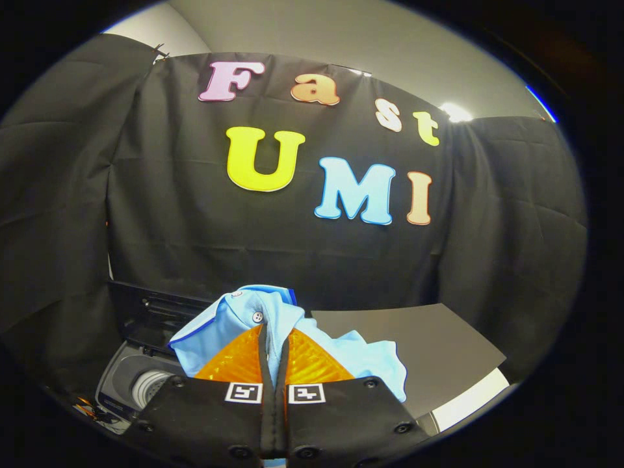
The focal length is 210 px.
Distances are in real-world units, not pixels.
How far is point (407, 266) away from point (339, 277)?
39.0 centimetres

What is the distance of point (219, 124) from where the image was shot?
0.72 meters

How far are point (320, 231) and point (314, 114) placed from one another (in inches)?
24.38

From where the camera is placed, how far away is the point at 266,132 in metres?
0.79

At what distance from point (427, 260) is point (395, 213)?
1.262ft

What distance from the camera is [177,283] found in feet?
2.44

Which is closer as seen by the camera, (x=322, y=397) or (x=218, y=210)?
(x=322, y=397)

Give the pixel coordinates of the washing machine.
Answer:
(118, 379)

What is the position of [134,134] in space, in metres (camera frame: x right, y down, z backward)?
(-0.678, -0.480, -0.533)

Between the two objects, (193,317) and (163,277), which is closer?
(193,317)

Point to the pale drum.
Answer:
(147, 387)

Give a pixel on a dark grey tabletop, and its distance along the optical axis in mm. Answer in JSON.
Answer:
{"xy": [431, 344], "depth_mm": 305}

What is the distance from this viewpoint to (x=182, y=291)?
0.76m

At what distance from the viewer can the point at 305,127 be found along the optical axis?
827 millimetres

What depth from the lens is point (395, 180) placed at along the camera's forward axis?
95.4 cm

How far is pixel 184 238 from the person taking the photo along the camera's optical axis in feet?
2.44

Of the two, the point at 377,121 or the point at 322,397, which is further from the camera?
the point at 377,121

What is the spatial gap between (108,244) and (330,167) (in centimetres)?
99.4

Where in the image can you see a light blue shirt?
(255, 312)

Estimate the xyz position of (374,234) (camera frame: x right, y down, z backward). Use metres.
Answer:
(0.291, 0.000, -0.964)

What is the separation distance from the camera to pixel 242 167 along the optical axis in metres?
0.79
